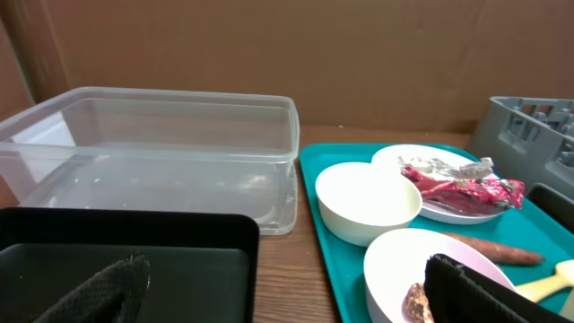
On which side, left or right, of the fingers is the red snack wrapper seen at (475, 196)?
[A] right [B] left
[A] right

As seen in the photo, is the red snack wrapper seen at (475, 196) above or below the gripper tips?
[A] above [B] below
[A] above

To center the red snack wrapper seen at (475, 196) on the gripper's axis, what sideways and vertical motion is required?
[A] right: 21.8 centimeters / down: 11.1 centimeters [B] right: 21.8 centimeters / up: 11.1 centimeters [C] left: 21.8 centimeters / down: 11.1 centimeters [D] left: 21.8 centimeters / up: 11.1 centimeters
[A] right: 21.8 centimeters / down: 11.1 centimeters

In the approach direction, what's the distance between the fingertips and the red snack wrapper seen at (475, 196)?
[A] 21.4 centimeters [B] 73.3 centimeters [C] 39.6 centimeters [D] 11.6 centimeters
[A] 21.4 centimeters

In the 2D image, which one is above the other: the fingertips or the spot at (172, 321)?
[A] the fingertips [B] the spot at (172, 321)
[A] the fingertips

